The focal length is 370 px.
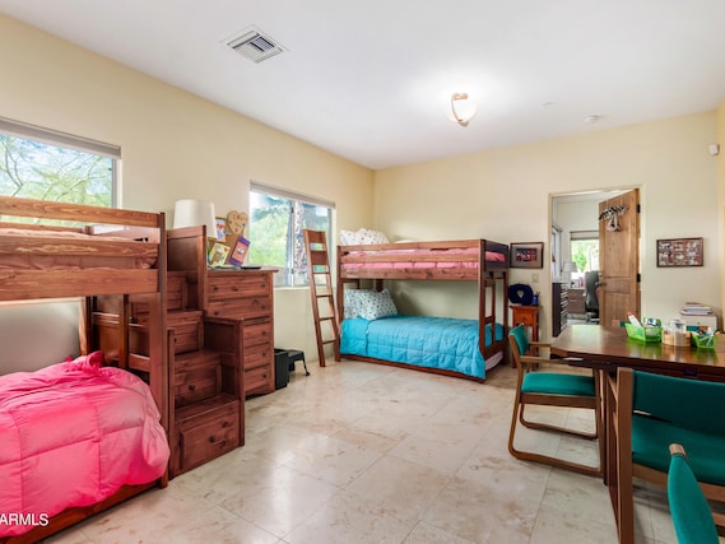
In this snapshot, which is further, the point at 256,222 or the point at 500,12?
the point at 256,222

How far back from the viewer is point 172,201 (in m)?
3.25

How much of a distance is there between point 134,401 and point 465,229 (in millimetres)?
4302

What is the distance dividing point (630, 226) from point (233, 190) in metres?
4.37

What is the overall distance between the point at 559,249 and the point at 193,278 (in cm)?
798

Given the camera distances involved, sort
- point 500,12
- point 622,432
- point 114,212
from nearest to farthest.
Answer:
point 622,432, point 114,212, point 500,12

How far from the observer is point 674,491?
71 cm

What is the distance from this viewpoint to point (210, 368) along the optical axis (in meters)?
2.62

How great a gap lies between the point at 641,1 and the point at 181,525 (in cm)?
378

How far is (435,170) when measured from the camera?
539cm

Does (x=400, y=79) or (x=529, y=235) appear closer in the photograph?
(x=400, y=79)

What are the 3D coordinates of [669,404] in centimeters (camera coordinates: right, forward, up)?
(110, 132, -47)

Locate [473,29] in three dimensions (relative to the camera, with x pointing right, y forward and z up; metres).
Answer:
(0.74, 2.46, 1.61)

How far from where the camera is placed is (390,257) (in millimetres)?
4629

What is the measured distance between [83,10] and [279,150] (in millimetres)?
2149

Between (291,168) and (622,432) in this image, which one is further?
(291,168)

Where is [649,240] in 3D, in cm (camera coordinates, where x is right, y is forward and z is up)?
(310, 399, 35)

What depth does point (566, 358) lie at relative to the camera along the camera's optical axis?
1889 mm

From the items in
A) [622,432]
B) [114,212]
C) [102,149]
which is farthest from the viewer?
[102,149]

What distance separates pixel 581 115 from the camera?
12.5 ft

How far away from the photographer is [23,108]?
2.44 meters

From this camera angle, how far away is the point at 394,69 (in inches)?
116

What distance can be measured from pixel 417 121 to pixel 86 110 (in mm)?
2910
